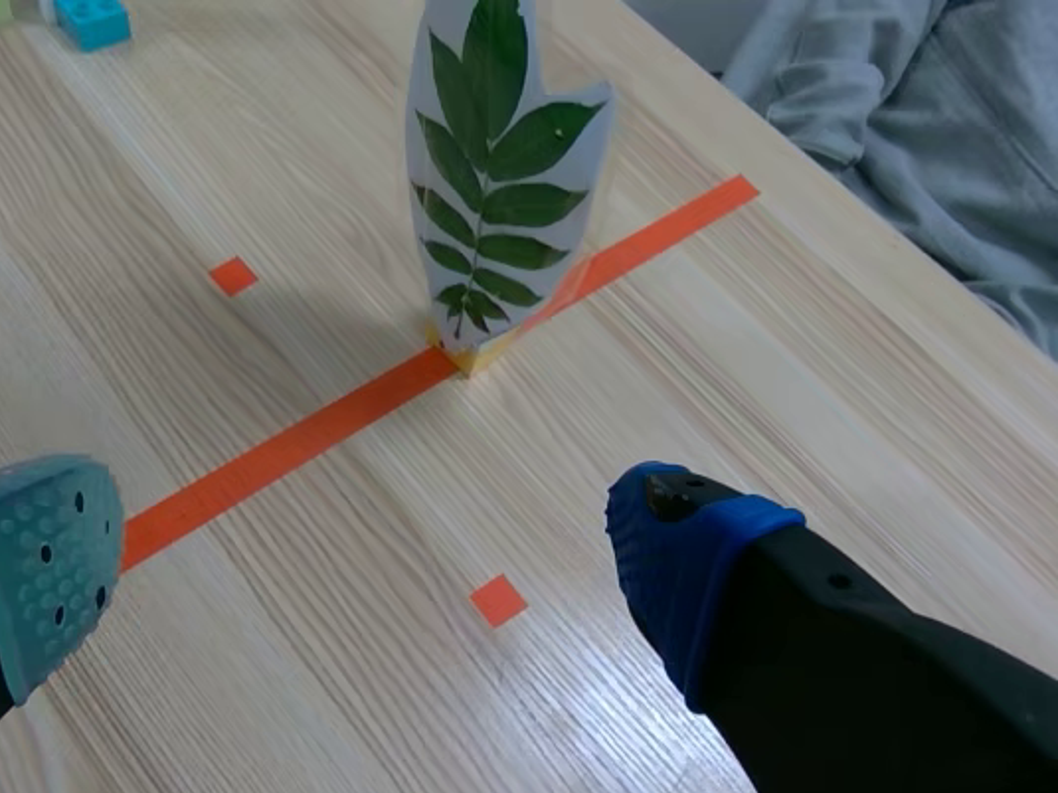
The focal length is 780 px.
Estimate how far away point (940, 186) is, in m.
0.663
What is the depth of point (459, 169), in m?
0.305
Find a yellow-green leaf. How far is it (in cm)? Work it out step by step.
Location: (536, 143)
Edge pixels: (523, 117), (562, 156)
Span in pixels = √((562 − 523)² + (156 − 117)²) = 55 px
Physical span ≈ 1.9 cm
Depth = focal length × physical span ÷ span in pixels = 780 × 1.9 ÷ 55 = 26.9 cm
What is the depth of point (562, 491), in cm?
38.1
